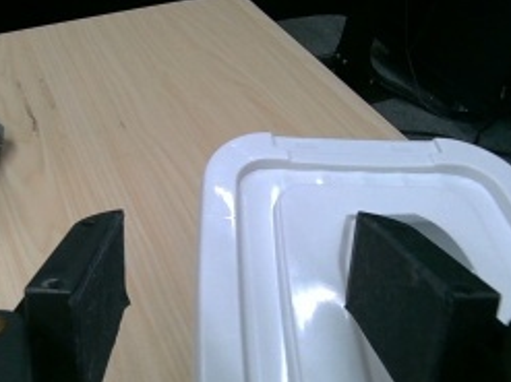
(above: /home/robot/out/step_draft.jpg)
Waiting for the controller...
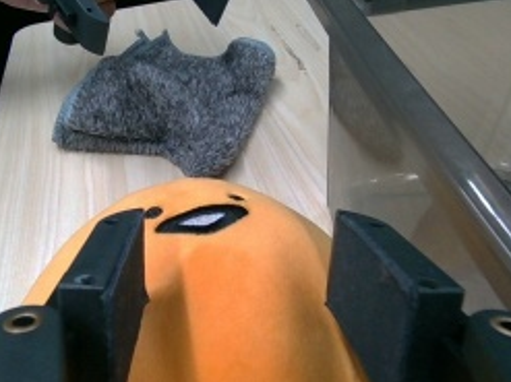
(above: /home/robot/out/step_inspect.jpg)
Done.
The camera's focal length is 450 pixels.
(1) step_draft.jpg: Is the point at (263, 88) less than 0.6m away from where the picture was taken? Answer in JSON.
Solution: {"estimate": true}
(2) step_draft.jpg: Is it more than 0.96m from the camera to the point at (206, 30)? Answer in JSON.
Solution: {"estimate": false}
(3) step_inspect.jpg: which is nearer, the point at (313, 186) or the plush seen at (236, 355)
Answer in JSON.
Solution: {"estimate": "plush seen at (236, 355)"}
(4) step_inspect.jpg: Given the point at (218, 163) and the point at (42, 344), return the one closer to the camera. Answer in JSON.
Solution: {"estimate": "point at (42, 344)"}
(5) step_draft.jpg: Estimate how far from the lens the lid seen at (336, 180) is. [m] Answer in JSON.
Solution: {"estimate_m": 0.240}
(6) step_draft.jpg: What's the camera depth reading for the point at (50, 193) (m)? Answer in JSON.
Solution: {"estimate_m": 0.371}
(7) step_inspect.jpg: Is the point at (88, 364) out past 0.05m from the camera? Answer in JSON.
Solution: {"estimate": true}
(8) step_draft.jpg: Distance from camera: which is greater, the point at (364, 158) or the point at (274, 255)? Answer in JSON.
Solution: {"estimate": "point at (364, 158)"}
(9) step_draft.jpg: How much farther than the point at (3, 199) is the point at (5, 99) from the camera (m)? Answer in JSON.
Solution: {"estimate_m": 0.086}
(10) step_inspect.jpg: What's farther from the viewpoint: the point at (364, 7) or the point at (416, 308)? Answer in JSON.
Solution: {"estimate": "point at (364, 7)"}
